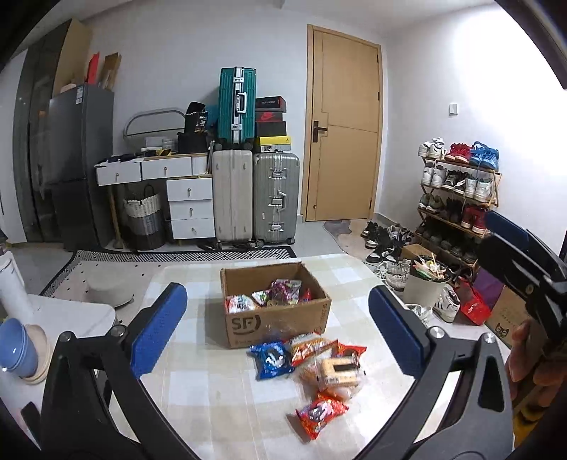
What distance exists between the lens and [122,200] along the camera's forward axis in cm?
158.1

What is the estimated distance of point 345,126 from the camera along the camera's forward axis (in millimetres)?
2189

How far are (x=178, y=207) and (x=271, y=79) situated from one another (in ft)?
4.890

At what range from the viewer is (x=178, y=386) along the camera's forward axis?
0.302m

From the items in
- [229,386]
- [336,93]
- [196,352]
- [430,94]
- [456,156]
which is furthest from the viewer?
[336,93]

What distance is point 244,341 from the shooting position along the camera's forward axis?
0.421 meters

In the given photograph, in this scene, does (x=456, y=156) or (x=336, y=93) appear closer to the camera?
(x=456, y=156)

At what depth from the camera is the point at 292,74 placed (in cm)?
183.9

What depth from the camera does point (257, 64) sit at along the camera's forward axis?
1.721 m

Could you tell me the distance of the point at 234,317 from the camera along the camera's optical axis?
1.281ft

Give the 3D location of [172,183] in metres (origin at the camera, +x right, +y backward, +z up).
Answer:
(-0.786, -1.496, 0.294)

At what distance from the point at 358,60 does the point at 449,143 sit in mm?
1437

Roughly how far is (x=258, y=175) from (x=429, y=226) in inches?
60.92

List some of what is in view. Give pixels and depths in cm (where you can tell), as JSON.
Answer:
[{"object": "tabletop stand suitcases", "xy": [255, 198], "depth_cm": 168.9}, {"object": "shoe rack", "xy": [457, 198]}, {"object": "box", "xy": [280, 324], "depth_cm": 42.2}, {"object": "clear-wrapped tan bar", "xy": [338, 370]}, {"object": "blue packet", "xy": [271, 359], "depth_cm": 37.5}, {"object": "orange packet", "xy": [308, 349], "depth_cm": 36.6}]

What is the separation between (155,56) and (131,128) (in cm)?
77.6

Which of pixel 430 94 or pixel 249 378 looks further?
pixel 430 94

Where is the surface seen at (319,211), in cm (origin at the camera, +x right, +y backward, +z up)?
(48.5, -247.8, 13.1)

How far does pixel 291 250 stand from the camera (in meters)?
1.775
